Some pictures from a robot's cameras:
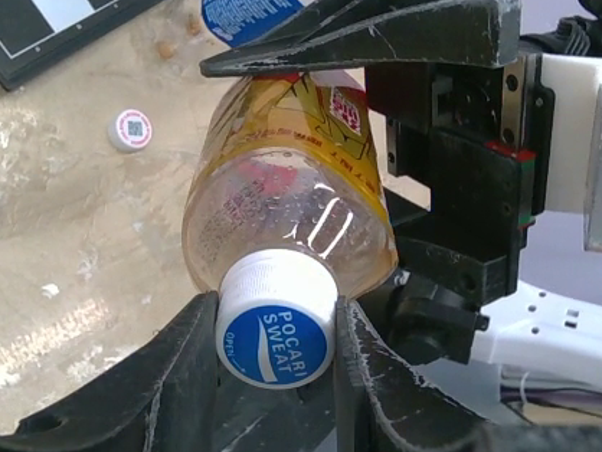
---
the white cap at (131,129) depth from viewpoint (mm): 402
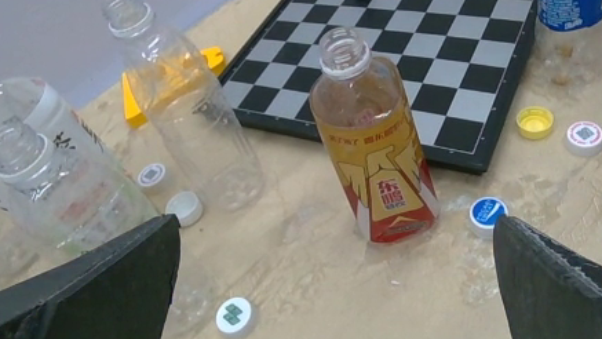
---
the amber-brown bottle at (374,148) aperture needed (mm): 60
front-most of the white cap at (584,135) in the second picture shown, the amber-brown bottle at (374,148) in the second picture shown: amber-brown bottle
